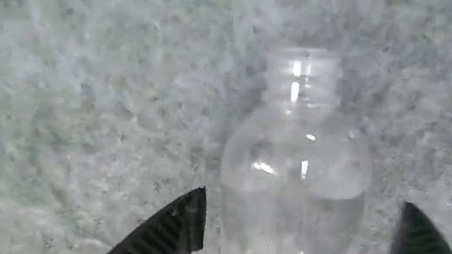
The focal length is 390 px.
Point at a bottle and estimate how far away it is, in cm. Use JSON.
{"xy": [297, 170], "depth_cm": 12.8}
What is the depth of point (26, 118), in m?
0.128
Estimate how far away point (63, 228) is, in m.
0.143
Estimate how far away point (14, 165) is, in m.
0.134
